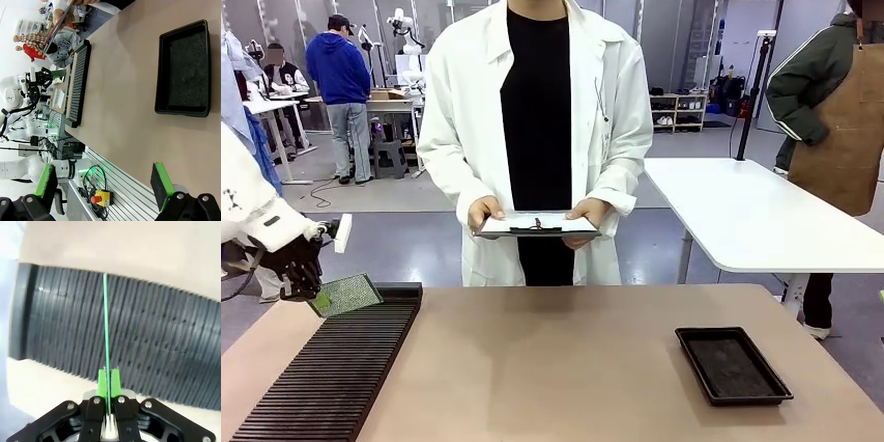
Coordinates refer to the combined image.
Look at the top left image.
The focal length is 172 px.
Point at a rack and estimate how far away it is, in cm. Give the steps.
Location: (77, 81)
Endpoints: (71, 127), (83, 40)
Apparent span = √((83 − 71)² + (127 − 40)²) = 88 px
Real span ≈ 47.9 cm
Depth = focal length × real span ÷ apparent span = 172 × 47.9 ÷ 88 = 93.6 cm
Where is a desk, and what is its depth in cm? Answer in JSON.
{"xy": [131, 120], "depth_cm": 50.7}
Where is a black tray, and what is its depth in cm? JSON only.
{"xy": [184, 67], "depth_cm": 32.2}
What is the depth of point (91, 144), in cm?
76.4
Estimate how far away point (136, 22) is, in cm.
51.1
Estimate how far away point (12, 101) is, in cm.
86.2
